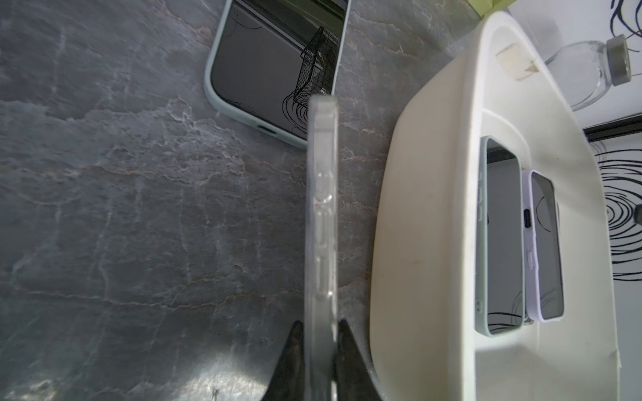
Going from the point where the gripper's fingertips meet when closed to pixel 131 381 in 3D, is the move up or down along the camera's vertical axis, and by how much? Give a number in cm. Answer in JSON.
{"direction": "down", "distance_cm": 2.0}

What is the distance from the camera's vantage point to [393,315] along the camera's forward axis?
0.131 meters

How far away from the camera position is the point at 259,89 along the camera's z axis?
12.6cm

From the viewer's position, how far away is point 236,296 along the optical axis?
0.117 m

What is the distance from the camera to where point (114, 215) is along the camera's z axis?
0.096 m

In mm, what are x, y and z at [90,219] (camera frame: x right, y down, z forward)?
(-94, 6, 92)

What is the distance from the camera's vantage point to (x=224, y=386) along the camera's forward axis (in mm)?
111

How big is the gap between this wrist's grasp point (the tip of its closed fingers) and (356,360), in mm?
32

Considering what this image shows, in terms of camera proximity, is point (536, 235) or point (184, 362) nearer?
point (184, 362)

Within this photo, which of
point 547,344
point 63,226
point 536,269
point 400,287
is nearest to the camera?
point 63,226

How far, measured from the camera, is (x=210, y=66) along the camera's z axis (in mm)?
115

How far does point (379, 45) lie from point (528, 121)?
173mm

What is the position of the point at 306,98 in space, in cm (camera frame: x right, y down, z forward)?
(-0.7, -6.2, 14.2)

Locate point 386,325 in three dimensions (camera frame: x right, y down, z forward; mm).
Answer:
(41, 70, 137)

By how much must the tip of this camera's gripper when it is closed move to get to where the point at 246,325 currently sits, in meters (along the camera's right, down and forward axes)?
(-0.038, 0.010, 0.023)

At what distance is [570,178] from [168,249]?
0.453 m

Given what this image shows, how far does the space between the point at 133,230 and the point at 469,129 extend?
160 mm

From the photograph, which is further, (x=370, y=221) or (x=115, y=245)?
(x=370, y=221)

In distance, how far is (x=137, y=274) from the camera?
98 millimetres

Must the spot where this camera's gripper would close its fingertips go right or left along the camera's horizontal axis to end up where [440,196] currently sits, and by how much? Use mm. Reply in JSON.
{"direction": "right", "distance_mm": 62}

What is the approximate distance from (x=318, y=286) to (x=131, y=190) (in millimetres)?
93

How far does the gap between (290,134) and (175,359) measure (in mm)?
120

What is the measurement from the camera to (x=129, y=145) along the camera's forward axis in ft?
0.330

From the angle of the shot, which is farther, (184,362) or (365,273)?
(365,273)

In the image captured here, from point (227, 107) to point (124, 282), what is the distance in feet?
0.291

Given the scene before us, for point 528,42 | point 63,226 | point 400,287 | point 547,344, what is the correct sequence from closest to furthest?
point 63,226 < point 400,287 < point 528,42 < point 547,344

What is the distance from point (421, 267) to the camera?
0.382 ft
